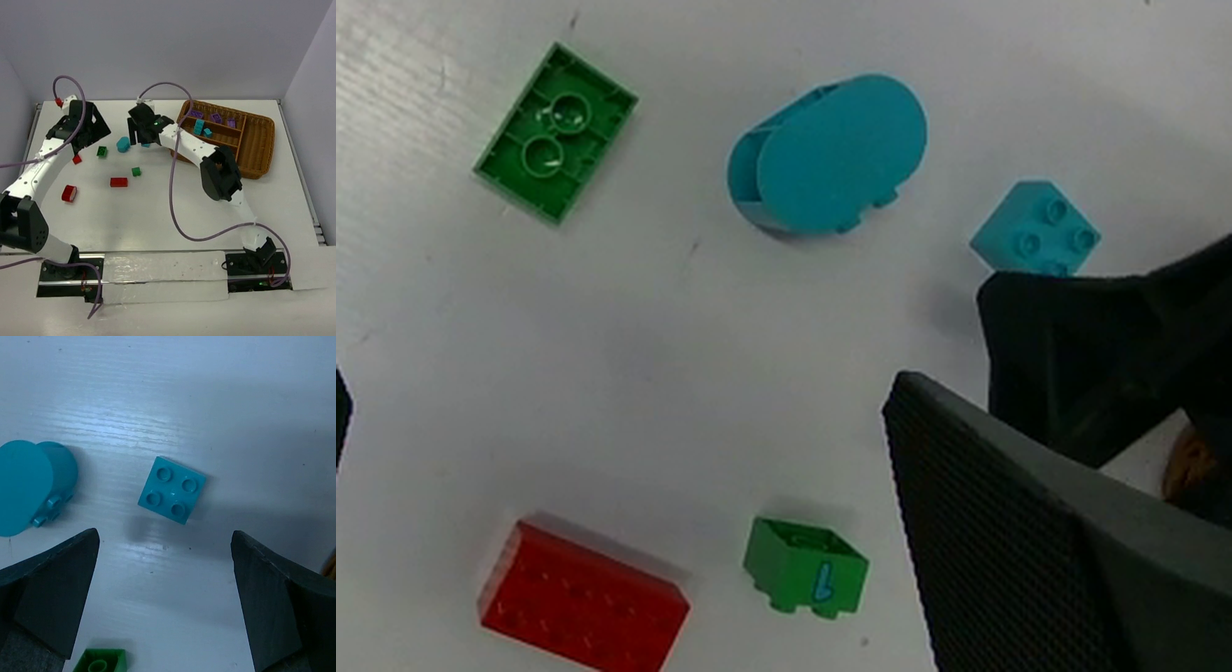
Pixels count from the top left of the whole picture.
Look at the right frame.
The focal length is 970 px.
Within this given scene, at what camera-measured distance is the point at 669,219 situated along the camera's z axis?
0.324 metres

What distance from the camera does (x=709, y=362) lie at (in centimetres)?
33.6

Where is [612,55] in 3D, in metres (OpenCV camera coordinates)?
(-0.056, -0.093, 0.308)

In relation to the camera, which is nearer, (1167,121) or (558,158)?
(558,158)

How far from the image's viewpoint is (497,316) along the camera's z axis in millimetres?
307

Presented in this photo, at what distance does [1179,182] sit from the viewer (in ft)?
1.298

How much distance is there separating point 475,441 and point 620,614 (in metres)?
0.074

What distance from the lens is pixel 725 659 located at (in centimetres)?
35.5

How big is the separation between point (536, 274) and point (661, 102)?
7.1cm

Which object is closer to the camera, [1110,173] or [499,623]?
[499,623]

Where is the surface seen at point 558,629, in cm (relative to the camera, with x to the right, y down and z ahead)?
(-7.3, 9.5, 31.3)

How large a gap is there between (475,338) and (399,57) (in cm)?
9.3

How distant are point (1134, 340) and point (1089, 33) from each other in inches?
6.95

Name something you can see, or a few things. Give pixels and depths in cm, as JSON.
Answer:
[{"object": "red brick", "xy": [582, 601], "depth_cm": 31.4}, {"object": "flat green lego", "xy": [558, 131], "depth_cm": 28.6}]

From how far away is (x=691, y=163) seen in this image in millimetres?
324

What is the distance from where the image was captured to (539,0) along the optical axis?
29.7 centimetres

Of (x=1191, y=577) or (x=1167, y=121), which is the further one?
(x=1167, y=121)

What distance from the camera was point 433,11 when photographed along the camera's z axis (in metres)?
0.286
